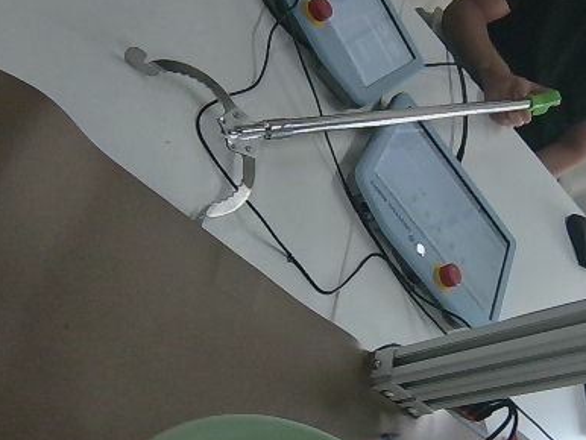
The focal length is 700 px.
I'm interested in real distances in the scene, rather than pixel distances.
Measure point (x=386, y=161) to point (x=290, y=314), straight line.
About 360 millimeters.
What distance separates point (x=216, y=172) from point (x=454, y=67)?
About 613 millimeters.
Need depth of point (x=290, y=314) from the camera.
About 547 millimeters.
